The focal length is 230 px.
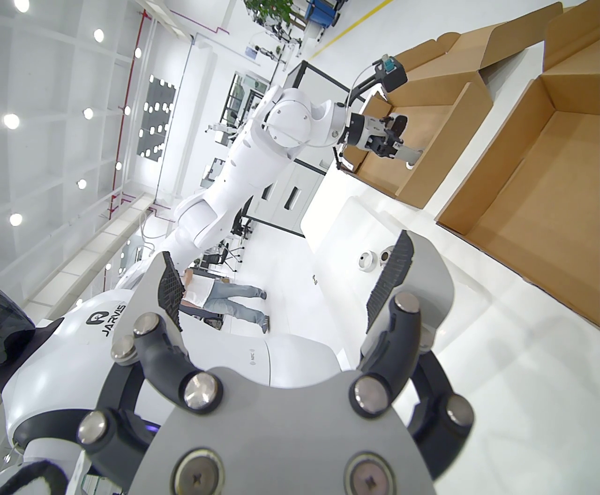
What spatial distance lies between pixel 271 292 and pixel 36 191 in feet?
13.508

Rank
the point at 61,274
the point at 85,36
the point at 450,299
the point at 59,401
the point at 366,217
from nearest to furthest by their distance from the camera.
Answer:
1. the point at 450,299
2. the point at 59,401
3. the point at 366,217
4. the point at 85,36
5. the point at 61,274

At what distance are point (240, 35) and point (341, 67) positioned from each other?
313.7cm

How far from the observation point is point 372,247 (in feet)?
1.688

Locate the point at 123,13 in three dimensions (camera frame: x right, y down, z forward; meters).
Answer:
(-2.972, -4.167, 3.695)

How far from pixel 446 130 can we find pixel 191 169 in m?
6.479

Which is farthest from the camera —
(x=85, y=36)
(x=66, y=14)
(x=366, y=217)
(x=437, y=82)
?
(x=85, y=36)

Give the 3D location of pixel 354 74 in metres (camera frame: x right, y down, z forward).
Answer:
(0.848, -2.114, 2.722)

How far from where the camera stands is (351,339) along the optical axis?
380 mm

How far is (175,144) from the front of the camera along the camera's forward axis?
5668 millimetres

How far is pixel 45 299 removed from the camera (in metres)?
3.886

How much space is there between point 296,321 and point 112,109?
572.6 cm

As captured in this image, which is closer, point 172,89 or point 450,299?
point 450,299

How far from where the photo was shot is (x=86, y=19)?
3.074m

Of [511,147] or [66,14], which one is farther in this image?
[66,14]

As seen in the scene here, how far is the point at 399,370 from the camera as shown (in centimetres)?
6.0

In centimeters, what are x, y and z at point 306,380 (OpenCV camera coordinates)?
(4.0, 29.6, 47.0)

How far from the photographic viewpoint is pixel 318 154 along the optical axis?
1115 mm

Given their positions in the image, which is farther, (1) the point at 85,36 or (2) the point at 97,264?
(2) the point at 97,264

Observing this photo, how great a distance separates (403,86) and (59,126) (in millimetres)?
5281

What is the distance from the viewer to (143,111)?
5326 mm

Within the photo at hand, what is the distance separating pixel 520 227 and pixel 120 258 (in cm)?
700.4

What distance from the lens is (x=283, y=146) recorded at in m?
0.408
